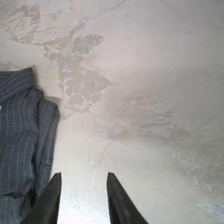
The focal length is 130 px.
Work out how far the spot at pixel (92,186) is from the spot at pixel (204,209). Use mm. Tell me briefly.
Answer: Straight line: 138 millimetres.
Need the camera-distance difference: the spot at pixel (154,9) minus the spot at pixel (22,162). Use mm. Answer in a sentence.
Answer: It's 65 millimetres farther away.
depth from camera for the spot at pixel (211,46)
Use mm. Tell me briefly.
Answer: Maybe 220 millimetres.
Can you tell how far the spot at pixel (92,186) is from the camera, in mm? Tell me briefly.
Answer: About 192 millimetres.
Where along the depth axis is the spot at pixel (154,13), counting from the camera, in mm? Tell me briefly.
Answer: Somewhere near 239 millimetres.
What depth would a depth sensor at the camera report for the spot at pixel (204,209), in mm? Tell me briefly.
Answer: Estimated at 182 millimetres.
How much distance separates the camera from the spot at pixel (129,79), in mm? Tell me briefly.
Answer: Close to 219 millimetres.
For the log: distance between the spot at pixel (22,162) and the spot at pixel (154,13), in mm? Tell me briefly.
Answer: Roughly 323 millimetres in a straight line.
